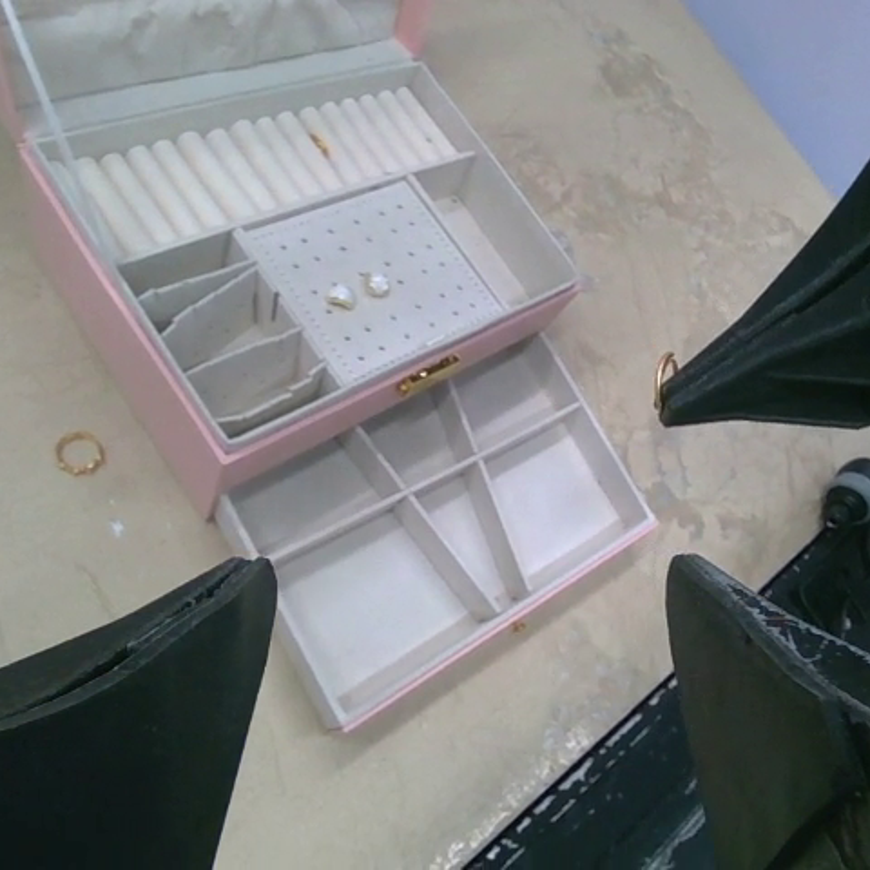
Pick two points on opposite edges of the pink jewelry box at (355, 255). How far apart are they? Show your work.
Real span ~ 23.9 cm
Edge pixels: (119, 386), (505, 174)
Span in the image = sqrt((505 - 119)**2 + (386 - 174)**2) = 440 px
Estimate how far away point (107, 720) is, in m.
0.09
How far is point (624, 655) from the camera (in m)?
0.46
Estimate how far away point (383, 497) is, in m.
0.42
